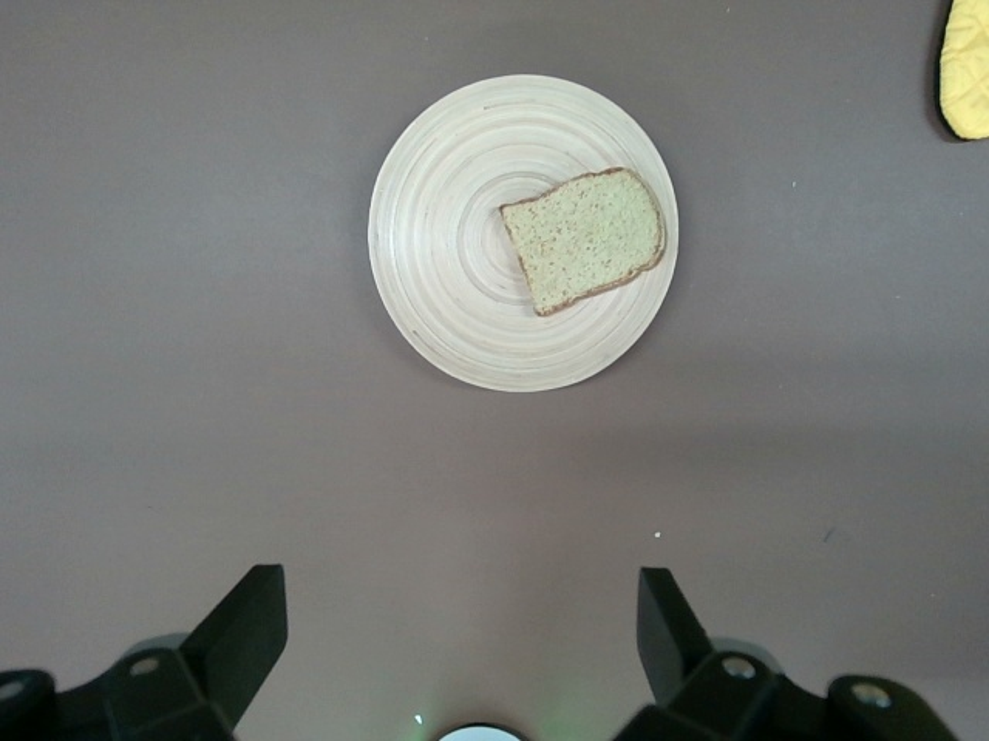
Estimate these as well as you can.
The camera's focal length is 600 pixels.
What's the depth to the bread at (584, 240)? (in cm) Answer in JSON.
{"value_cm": 58.0}
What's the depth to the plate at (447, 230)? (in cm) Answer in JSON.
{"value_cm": 61.0}
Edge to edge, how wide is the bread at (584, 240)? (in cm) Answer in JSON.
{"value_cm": 14.3}
